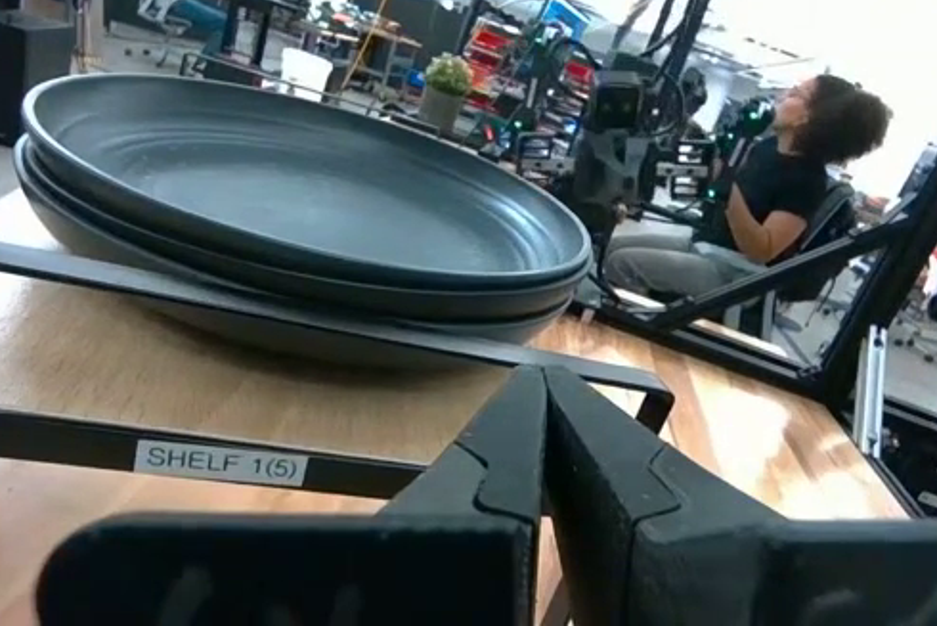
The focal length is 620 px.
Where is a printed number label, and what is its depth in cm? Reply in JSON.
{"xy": [174, 460], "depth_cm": 14.0}
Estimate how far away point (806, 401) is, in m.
0.753
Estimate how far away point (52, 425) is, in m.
0.132
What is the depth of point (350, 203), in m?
0.278
